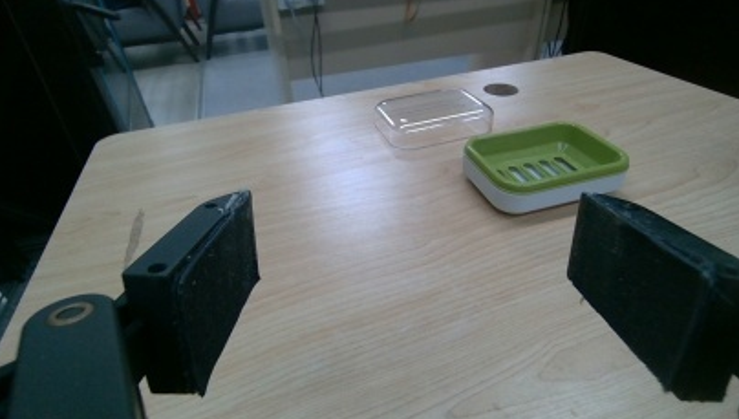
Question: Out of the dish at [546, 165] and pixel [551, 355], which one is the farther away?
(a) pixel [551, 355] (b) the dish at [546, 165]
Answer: b

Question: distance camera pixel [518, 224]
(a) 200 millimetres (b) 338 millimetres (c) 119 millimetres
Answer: b

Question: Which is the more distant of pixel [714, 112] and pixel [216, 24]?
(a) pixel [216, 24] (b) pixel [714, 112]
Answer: a

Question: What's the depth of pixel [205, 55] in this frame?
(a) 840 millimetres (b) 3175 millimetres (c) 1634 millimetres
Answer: b

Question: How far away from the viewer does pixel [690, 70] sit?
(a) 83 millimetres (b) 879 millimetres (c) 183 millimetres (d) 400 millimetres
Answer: b

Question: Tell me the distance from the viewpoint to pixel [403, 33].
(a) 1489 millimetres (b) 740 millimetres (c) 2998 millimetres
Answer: a

